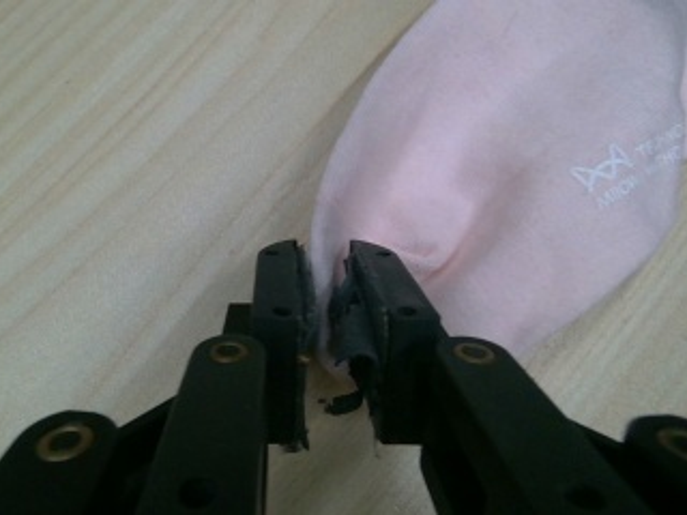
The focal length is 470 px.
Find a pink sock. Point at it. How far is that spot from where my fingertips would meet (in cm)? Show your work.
Where the fingertips would meet: at (323, 288), depth ≈ 11.4 cm
Pink sock: at (539, 106), depth ≈ 10.1 cm
Ahead = object depth - fingertip depth = 10.1 - 11.4 = -1.3 cm
Right of the fingertips ≈ 4.6 cm
Down from the fingertips ≈ -4.0 cm
Total distance = √(ahead² + right² + down²) = √((-1.3)² + 4.6² + (-4.0)²) = 6.2 cm
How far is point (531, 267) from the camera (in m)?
0.095
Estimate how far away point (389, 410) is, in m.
0.075
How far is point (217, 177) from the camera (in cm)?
12.4
